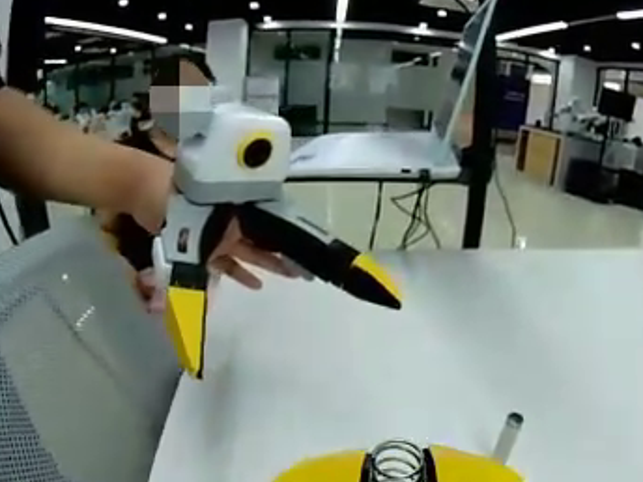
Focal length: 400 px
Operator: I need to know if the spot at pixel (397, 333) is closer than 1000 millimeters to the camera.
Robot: yes
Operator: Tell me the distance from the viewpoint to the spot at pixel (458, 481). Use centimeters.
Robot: about 7.9 centimeters
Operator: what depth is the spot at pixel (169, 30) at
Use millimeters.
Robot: about 5388 millimeters
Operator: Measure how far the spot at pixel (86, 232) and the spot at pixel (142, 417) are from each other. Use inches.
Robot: about 6.5 inches
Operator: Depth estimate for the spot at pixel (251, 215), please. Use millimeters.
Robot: about 295 millimeters
